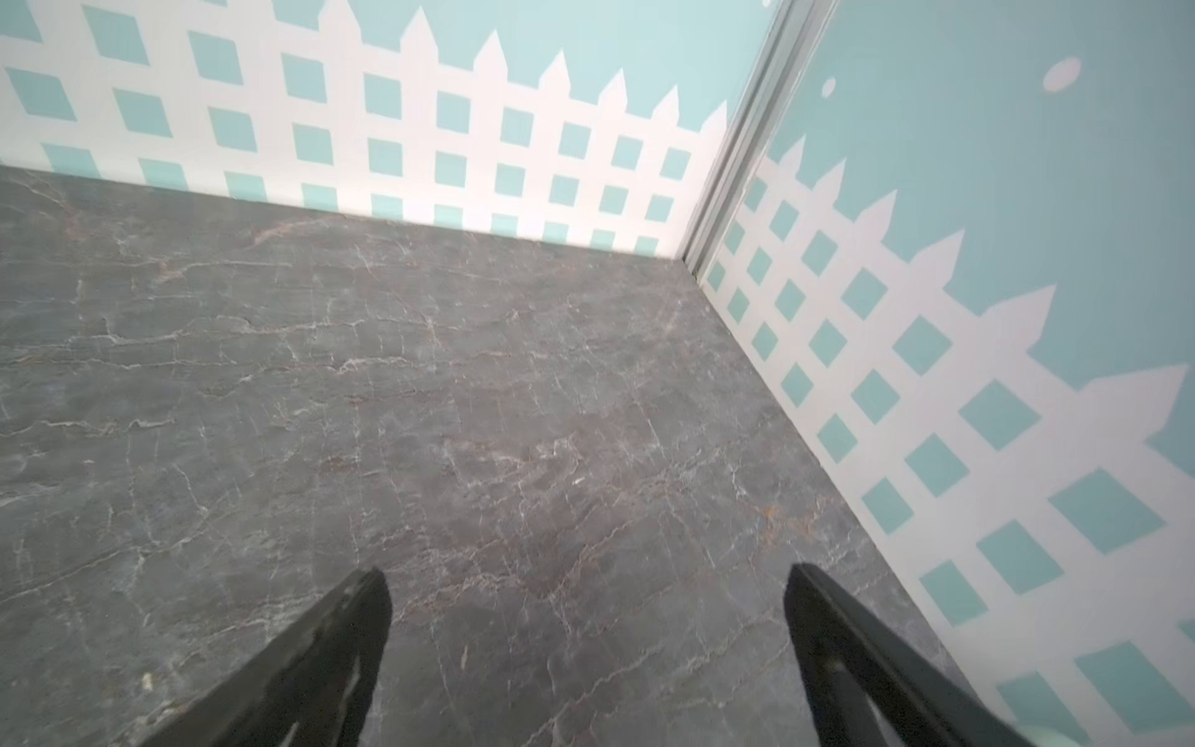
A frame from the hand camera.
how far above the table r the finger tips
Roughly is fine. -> ~111 millimetres
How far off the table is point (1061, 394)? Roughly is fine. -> ~117 millimetres
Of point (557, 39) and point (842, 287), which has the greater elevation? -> Point (557, 39)
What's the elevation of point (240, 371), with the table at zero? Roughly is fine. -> ~0 millimetres
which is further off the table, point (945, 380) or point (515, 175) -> Point (945, 380)
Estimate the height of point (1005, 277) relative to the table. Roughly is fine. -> ~147 millimetres
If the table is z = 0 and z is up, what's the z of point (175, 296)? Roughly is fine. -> ~0 millimetres
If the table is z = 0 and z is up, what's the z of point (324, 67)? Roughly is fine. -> ~98 millimetres
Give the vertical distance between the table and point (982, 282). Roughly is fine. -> ~139 millimetres
